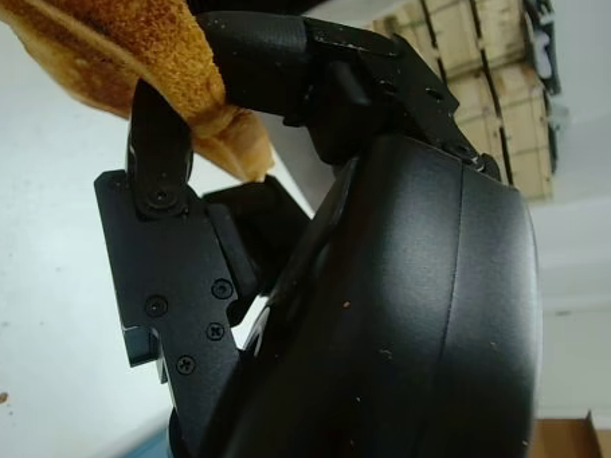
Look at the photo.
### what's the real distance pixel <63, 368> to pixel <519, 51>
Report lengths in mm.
Around 2711 mm, point to point.

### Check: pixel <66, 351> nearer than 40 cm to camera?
Yes.

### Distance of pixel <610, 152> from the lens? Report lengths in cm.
270 cm.

